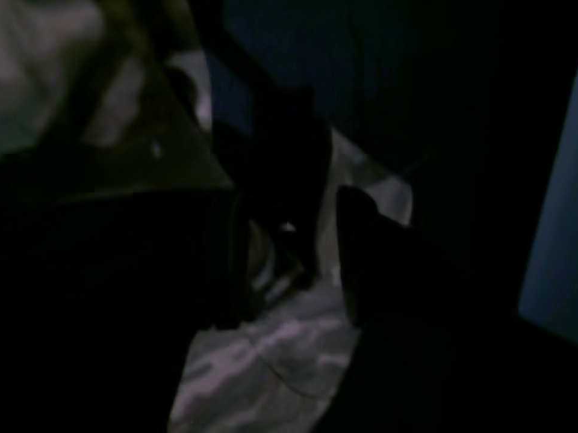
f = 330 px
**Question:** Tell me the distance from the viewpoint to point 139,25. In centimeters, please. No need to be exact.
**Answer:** 10

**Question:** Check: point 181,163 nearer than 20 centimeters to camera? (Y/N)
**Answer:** Y

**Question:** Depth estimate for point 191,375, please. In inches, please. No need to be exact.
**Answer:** 6

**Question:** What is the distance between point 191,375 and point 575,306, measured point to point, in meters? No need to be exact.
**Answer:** 0.55

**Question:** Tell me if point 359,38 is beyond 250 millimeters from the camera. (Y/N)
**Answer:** N

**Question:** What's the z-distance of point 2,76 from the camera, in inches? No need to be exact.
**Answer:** 3

